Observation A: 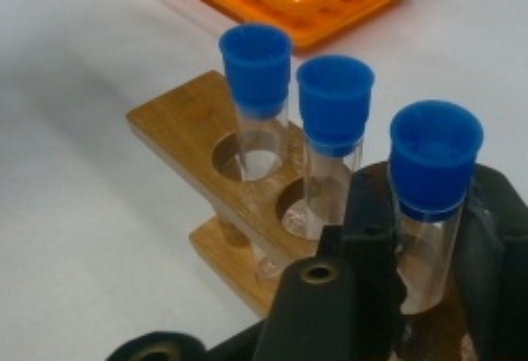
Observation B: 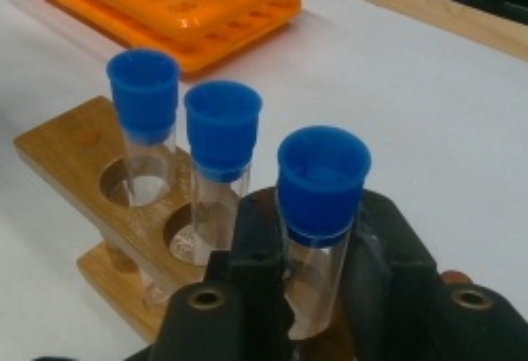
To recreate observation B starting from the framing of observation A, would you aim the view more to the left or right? Right
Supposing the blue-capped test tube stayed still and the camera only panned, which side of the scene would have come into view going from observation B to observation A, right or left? Left
